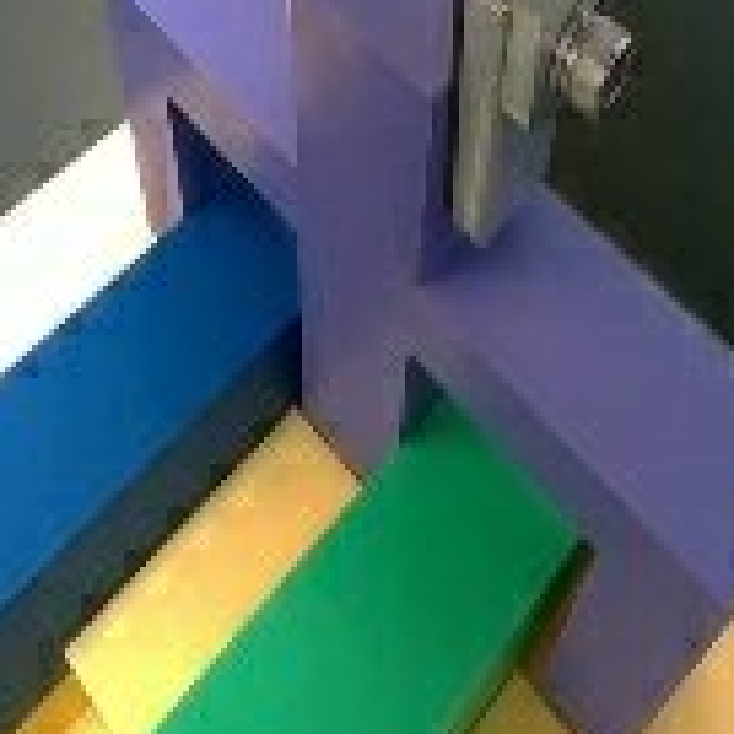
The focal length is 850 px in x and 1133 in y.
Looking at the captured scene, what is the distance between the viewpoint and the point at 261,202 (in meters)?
0.214

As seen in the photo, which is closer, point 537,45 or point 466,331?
point 537,45

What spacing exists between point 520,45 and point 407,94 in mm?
21

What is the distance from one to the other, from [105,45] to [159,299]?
0.199m

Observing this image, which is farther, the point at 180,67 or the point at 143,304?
the point at 143,304

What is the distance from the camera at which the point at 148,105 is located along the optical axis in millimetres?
202

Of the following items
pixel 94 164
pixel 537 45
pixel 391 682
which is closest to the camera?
pixel 537 45

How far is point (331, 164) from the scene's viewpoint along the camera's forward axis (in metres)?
0.152

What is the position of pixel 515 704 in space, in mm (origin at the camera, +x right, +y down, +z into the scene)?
(32, 55, 187)

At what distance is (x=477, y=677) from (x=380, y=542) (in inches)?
1.08

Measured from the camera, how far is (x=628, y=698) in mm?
161

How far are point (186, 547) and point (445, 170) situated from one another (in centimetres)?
10.1

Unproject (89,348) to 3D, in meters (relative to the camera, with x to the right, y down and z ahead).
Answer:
(-0.064, -0.003, 0.193)

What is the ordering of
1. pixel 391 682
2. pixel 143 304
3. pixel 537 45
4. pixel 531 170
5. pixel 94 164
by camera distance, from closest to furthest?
pixel 537 45 < pixel 531 170 < pixel 391 682 < pixel 143 304 < pixel 94 164

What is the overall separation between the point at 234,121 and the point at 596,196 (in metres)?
0.182

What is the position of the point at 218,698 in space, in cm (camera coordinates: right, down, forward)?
(-2.8, 4.6, 15.9)

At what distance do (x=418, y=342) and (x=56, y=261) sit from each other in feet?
0.418

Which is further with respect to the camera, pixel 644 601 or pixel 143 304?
pixel 143 304

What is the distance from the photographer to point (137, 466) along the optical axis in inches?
7.15

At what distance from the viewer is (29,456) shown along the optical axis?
0.594ft

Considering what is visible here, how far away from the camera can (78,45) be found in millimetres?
363

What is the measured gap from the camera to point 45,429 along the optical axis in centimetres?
18.4

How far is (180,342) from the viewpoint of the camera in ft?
0.640
